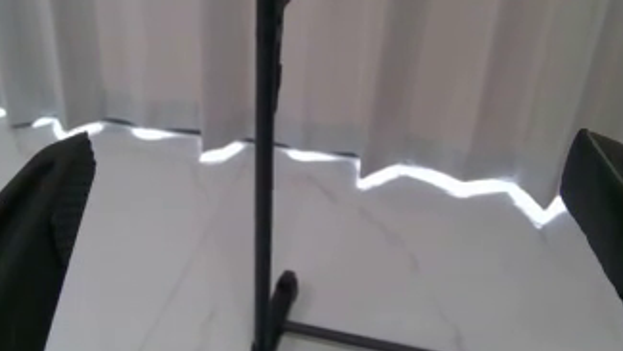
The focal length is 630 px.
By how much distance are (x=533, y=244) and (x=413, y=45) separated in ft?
1.649

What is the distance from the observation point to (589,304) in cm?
120.5

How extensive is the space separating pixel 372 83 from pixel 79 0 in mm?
723

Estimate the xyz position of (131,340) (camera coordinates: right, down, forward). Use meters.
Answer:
(-0.303, 0.278, 1.035)

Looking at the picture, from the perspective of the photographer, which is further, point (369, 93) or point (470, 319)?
point (369, 93)

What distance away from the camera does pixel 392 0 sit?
4.332 feet

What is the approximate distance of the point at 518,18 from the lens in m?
1.315

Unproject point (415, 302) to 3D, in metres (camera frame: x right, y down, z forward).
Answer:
(0.192, 0.236, 1.172)

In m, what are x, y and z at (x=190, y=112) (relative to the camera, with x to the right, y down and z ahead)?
(-0.303, -0.158, 1.549)

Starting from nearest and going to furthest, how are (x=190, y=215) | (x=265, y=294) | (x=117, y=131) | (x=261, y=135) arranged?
(x=261, y=135)
(x=265, y=294)
(x=190, y=215)
(x=117, y=131)

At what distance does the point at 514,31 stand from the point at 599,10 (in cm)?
16.2

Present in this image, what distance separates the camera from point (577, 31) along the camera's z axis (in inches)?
50.70

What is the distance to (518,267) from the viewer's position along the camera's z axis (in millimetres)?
1277

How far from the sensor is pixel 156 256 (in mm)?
1218

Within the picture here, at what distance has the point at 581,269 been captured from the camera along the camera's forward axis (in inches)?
50.89

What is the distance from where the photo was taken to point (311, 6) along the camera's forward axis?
137.6 centimetres

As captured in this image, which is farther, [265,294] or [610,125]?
[610,125]

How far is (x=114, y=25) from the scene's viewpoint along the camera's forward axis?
4.855 feet

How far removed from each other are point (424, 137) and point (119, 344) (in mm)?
843

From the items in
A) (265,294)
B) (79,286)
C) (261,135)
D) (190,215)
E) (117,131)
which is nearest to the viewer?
(261,135)

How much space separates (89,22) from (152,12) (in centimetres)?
17.4

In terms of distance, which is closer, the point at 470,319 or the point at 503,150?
the point at 470,319

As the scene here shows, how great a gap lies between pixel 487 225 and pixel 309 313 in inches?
19.43
